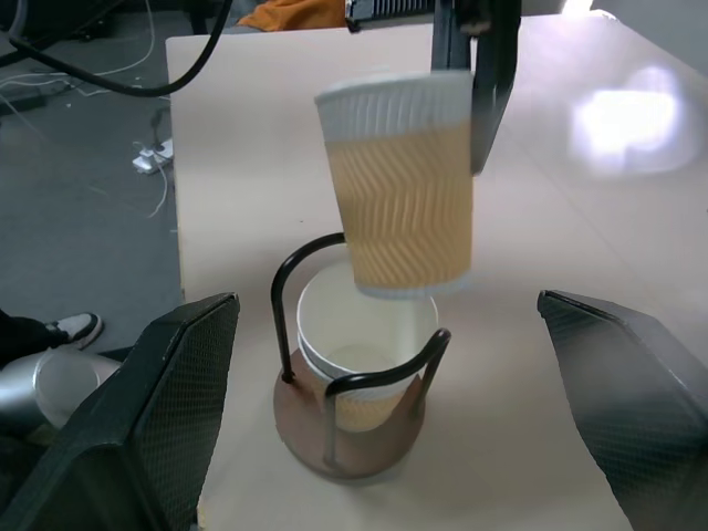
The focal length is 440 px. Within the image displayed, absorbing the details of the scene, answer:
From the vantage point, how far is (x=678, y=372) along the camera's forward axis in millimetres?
64

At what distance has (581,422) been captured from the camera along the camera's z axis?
84mm

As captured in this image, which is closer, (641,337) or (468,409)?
(641,337)

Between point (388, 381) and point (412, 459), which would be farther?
point (412, 459)

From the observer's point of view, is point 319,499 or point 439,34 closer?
point 439,34

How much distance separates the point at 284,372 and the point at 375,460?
82mm

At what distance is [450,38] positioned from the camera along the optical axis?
16.8cm

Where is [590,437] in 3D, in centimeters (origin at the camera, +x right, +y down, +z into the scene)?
(4.4, 3.2, 8.1)

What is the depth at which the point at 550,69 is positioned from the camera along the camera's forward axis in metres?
0.613

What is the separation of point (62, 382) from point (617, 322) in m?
0.464

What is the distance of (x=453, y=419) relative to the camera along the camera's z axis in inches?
11.61

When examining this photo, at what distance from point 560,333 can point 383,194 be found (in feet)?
0.270

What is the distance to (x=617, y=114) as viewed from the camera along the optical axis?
544mm

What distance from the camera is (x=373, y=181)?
0.514 ft

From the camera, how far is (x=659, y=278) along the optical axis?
1.241 ft

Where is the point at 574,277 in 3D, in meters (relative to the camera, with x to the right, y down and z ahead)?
(0.192, 0.009, 0.376)

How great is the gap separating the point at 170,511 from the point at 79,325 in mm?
1332
